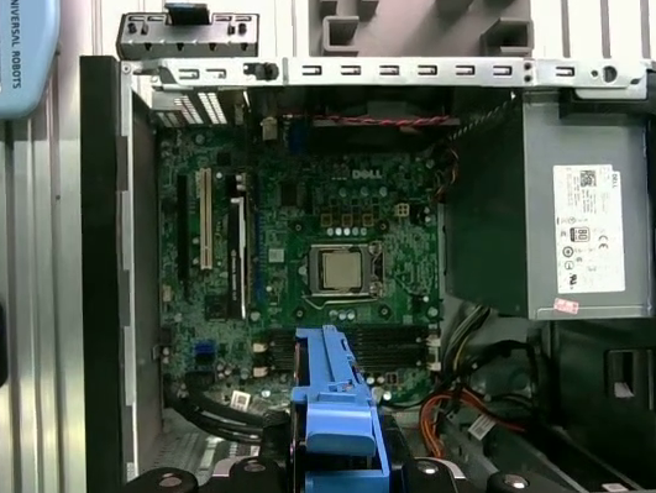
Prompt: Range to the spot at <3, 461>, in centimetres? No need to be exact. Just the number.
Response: 42

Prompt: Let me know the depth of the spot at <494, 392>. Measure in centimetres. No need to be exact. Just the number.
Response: 45

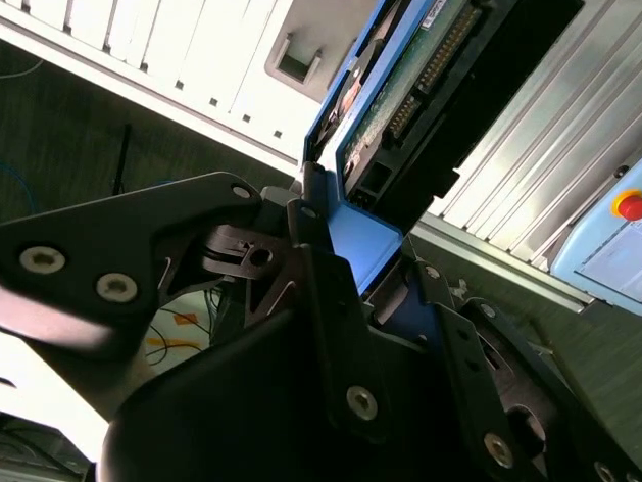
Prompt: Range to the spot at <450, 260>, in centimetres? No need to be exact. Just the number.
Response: 160

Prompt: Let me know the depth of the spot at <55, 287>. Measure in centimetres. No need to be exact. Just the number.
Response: 6

